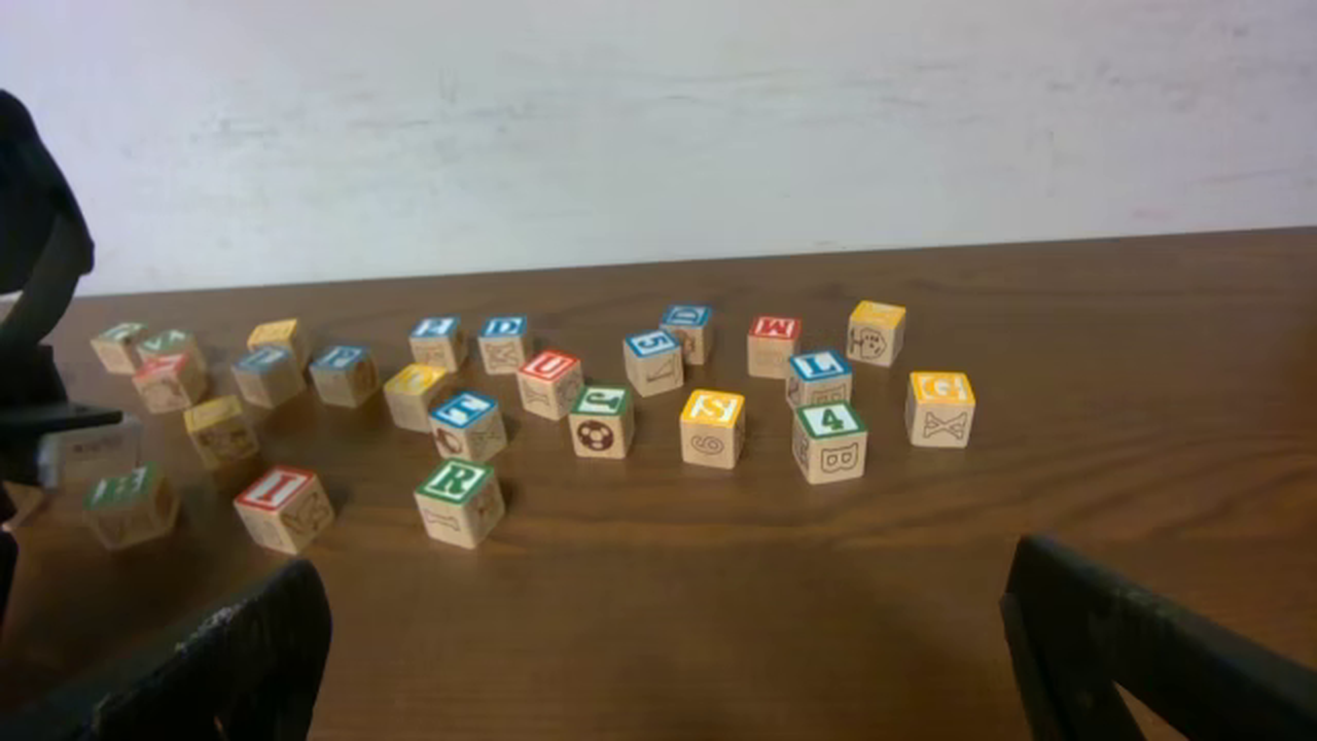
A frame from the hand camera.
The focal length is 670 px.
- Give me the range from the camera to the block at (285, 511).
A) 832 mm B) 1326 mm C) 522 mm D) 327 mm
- D
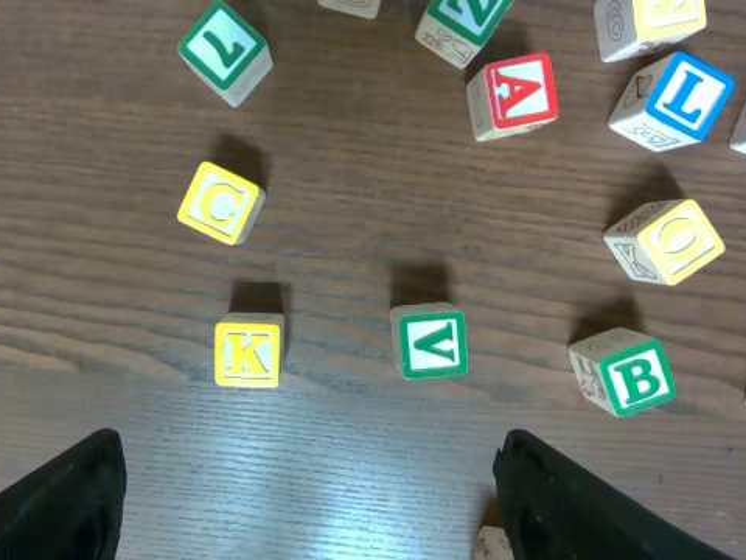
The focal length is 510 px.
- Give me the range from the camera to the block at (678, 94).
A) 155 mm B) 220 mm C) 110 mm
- B
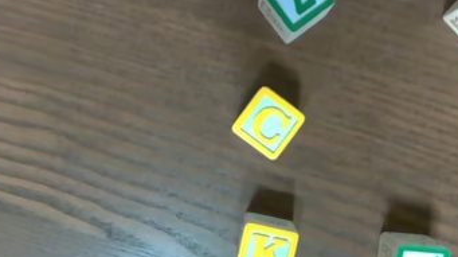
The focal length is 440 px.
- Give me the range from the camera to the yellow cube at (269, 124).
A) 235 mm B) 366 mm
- A
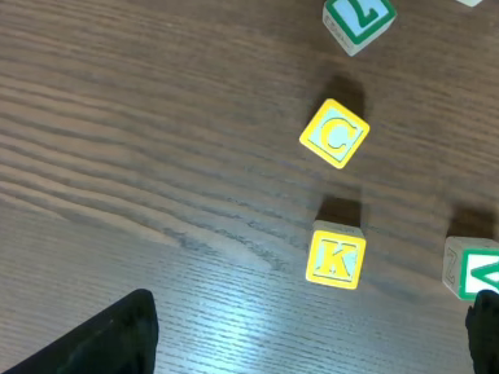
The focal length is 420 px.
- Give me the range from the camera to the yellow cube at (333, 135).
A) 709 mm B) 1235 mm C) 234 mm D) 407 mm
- C
